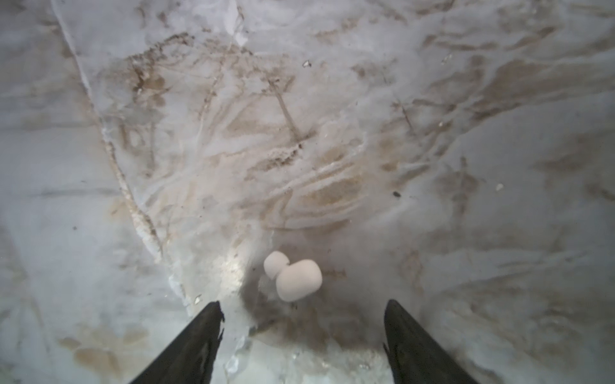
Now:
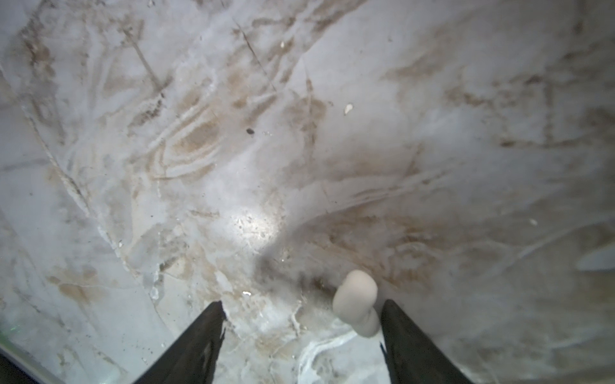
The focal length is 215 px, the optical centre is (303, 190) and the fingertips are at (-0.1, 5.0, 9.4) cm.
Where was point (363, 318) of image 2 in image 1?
out of view
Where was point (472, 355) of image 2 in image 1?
out of view
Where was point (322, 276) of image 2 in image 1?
[458, 347]
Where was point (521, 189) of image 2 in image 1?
out of view
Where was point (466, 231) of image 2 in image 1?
[606, 308]
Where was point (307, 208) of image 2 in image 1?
[449, 275]
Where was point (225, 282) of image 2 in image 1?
[337, 352]
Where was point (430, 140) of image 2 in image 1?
[572, 224]
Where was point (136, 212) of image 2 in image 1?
[233, 263]
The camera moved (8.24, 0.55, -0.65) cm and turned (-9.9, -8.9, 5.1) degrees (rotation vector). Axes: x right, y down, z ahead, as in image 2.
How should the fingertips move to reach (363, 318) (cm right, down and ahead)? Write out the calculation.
Same point in image 1: out of view, so can't triangulate
Depth ~ 9.1 cm
Right of the camera ~ 2.5 cm
Down from the camera ~ 5.1 cm
From the fingertips = (right, down, depth) - fingertips = (2.5, 5.1, 9.1) - (-0.1, 5.0, 9.4) = (2.6, 0.1, -0.3) cm
If I closed now, would that point be between the fingertips? maybe
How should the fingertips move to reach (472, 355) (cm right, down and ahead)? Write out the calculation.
Same point in image 1: out of view, so can't triangulate
Depth ~ 9.0 cm
Right of the camera ~ 7.1 cm
Down from the camera ~ 6.5 cm
From the fingertips = (right, down, depth) - fingertips = (7.1, 6.5, 9.0) - (-0.1, 5.0, 9.4) = (7.2, 1.5, -0.4) cm
If I closed now, would that point be between the fingertips? no
